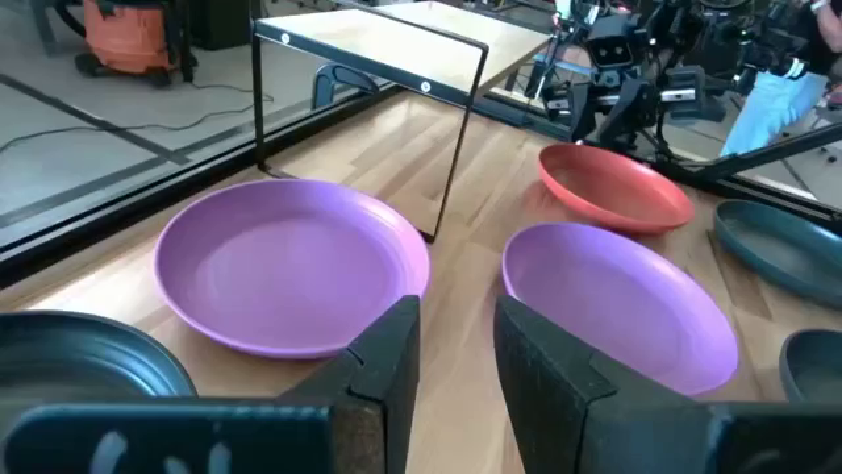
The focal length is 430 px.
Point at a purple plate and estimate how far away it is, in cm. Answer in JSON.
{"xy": [291, 257], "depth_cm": 34.6}
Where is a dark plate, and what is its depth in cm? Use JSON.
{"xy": [791, 249], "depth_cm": 55.6}
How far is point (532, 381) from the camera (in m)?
0.08
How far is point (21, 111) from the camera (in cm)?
209.2
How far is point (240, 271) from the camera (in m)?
0.32
